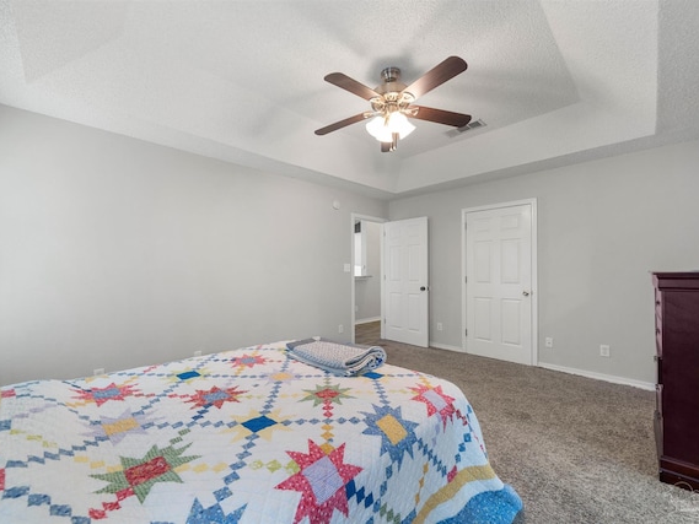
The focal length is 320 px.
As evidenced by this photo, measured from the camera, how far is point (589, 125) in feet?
10.4

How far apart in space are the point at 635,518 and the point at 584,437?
2.55 ft

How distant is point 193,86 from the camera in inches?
99.7

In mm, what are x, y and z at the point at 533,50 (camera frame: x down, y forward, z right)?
(-1493, 2333, 1298)

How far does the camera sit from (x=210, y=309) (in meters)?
3.34

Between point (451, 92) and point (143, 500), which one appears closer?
point (143, 500)

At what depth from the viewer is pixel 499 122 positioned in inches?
137

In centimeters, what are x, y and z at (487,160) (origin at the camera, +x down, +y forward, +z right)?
(-120, 387, 162)

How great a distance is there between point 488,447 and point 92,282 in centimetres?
324

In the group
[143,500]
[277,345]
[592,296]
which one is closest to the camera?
[143,500]

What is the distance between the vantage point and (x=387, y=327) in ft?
17.7

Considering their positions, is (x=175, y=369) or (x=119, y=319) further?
(x=119, y=319)

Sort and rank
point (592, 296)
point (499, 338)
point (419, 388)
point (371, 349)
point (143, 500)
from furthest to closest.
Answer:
point (499, 338), point (592, 296), point (371, 349), point (419, 388), point (143, 500)

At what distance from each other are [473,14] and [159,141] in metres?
2.71

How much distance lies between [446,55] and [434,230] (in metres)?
2.79

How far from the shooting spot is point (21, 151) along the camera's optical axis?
232 centimetres

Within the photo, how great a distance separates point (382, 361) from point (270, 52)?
2.23 meters

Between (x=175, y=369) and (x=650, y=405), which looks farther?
(x=650, y=405)

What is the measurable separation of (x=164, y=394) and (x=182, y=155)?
8.33ft

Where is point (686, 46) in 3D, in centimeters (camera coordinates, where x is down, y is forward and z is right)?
(-117, 182, 183)

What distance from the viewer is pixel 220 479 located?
0.83 m

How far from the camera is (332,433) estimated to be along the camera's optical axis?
1066 mm

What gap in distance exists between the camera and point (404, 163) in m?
4.66
